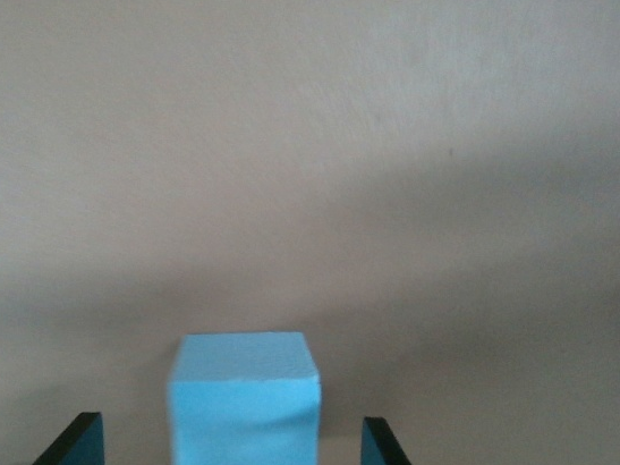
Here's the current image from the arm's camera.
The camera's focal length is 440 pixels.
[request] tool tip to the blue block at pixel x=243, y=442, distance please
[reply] 13 mm
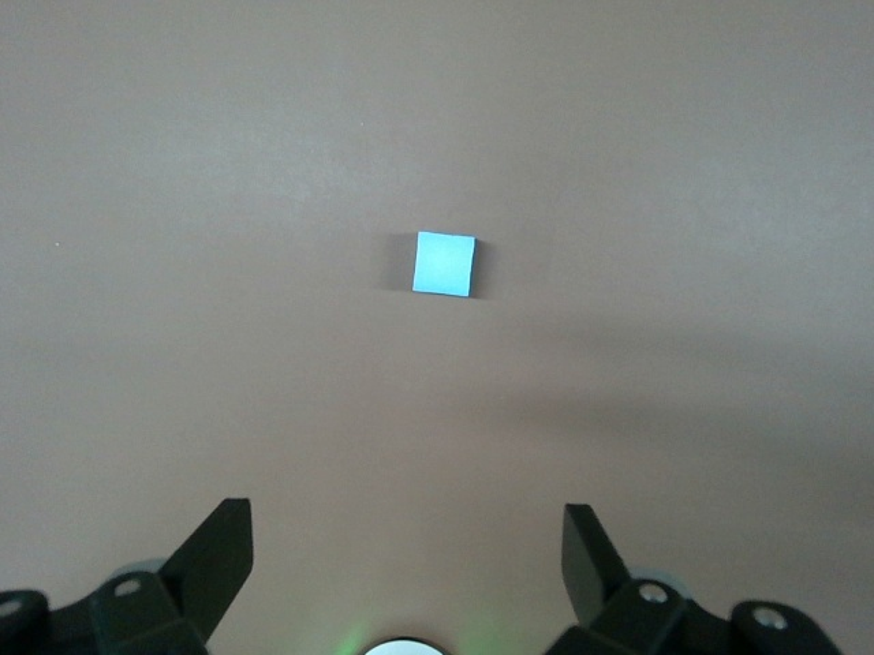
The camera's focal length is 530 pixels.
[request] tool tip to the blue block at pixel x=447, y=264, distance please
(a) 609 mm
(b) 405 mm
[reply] b
